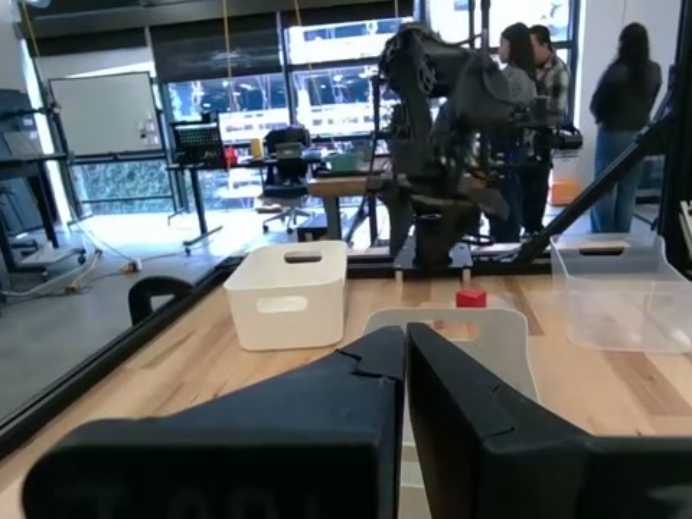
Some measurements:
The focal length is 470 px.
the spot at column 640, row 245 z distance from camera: 63.9 cm
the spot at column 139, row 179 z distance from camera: 475.9 cm
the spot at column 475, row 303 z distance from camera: 59.5 cm
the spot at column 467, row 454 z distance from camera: 6.2 cm
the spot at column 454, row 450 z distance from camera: 6.7 cm
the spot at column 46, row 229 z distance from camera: 414.5 cm
